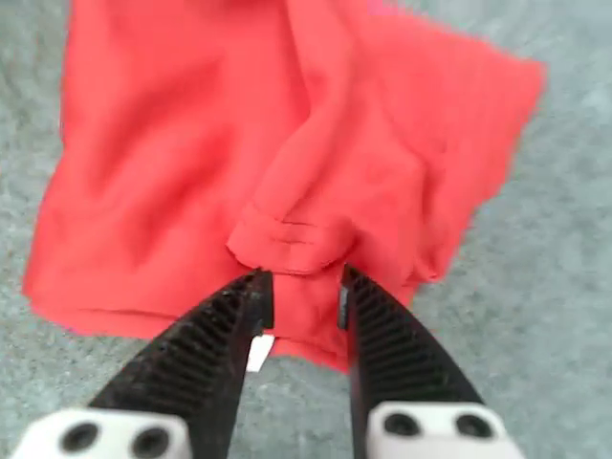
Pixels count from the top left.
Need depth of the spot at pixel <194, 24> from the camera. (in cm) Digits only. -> 14.9
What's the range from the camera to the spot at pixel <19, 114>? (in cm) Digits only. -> 16.4
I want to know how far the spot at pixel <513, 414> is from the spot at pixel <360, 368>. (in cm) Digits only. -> 17.2
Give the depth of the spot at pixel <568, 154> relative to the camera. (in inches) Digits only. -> 7.8
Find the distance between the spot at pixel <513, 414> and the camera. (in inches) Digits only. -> 8.7
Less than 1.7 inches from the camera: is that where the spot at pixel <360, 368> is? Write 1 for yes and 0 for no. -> 0
